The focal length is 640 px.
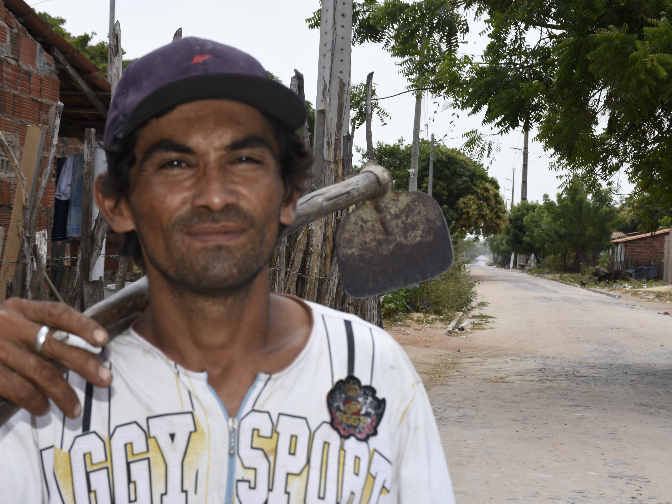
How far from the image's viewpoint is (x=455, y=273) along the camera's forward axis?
19.5m

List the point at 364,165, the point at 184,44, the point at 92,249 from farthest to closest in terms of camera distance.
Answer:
1. the point at 92,249
2. the point at 364,165
3. the point at 184,44

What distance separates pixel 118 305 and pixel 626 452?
4.83 m

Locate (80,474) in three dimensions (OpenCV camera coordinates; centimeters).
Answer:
(-51, 44, 127)

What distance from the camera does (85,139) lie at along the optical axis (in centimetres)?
330

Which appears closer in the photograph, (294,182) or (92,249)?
(294,182)

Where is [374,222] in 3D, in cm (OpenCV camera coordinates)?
(13, -10, 210)

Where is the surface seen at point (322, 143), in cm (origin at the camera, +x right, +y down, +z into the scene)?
(-11, -88, 521)

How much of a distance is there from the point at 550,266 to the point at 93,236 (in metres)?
45.8

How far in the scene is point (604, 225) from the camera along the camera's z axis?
38.0 metres

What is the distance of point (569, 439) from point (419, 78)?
17.7ft

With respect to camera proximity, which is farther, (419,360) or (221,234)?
(419,360)

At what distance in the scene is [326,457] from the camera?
131 centimetres

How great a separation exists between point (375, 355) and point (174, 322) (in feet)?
1.44

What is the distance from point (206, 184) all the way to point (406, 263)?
93 centimetres

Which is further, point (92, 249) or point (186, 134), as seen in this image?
point (92, 249)

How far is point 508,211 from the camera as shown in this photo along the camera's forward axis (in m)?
37.2

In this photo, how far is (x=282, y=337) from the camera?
145 centimetres

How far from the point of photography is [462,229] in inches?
1277

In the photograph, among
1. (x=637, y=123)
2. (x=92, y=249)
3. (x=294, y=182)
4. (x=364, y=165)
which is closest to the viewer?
(x=294, y=182)

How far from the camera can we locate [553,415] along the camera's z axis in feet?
20.8

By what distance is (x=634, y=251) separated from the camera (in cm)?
3856

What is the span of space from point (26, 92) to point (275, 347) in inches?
236
